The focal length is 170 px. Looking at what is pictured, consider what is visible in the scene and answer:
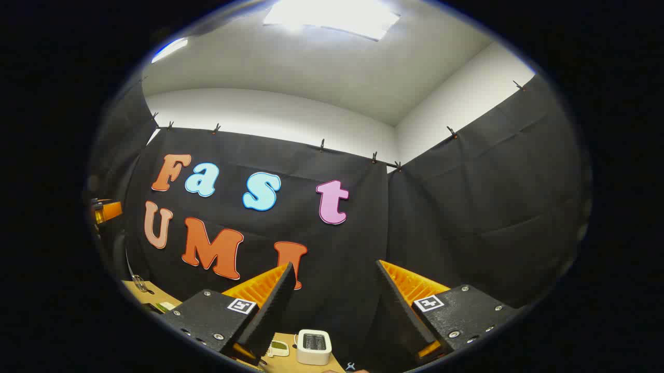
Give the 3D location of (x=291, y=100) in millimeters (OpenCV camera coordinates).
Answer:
(-442, -1371, 1658)

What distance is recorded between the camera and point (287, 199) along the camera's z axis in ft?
2.579

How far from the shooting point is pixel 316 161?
0.906 m

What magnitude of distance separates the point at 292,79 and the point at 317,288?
86.86 inches

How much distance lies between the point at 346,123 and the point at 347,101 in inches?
13.58

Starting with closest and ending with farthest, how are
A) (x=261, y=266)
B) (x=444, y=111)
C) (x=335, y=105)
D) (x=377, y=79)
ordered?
(x=261, y=266) < (x=444, y=111) < (x=377, y=79) < (x=335, y=105)

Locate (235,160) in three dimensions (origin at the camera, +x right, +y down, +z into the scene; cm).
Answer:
(-49.6, -25.5, 79.4)

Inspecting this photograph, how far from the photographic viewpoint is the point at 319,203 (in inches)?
31.92

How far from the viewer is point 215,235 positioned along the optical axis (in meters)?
0.647

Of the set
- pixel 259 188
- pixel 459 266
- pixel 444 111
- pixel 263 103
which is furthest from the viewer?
pixel 263 103

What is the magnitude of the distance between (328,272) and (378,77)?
1963 mm

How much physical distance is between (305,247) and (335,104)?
193.7 centimetres

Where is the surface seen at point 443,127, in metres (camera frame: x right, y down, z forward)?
(0.962, -0.713, 1.062)

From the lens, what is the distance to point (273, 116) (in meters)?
1.559

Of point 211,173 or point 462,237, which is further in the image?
point 211,173

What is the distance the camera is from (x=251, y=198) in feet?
2.446

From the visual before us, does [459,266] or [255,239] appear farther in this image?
[255,239]

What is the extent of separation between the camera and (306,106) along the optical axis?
1.691 m

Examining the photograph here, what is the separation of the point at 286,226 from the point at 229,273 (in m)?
0.382

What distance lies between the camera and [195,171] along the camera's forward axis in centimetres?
71.3

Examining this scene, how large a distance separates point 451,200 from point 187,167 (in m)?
1.365

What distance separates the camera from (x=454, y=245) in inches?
20.41

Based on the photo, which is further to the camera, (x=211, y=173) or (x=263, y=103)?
(x=263, y=103)
